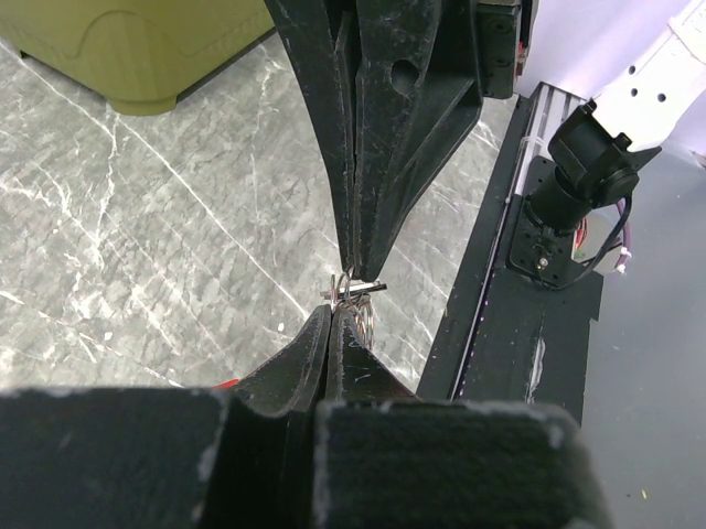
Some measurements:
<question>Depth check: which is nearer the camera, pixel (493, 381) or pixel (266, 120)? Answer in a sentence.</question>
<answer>Between pixel (266, 120) and pixel (493, 381), the nearer to the camera turns out to be pixel (493, 381).</answer>
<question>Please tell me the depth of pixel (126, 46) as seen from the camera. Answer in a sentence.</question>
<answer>The z-distance from the camera to pixel (126, 46) is 40.6 cm.</answer>
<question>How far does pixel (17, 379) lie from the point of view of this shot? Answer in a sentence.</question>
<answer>The estimated depth of pixel (17, 379) from the camera is 32.5 cm.</answer>
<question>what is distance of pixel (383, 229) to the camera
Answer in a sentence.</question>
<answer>Measured from the camera, pixel (383, 229) is 15.0 cm away.</answer>
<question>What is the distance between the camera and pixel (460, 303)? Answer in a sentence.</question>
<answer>In camera coordinates, pixel (460, 303) has a depth of 44.4 cm.</answer>
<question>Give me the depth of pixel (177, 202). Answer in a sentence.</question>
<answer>The distance between the lens and pixel (177, 202) is 43.7 cm.</answer>
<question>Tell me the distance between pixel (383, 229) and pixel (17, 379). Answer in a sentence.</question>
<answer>The segment joining pixel (383, 229) and pixel (17, 379) has a length of 33.3 cm.</answer>
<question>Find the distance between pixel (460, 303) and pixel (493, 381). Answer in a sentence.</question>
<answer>Pixel (460, 303) and pixel (493, 381) sit about 8.4 cm from each other.</answer>
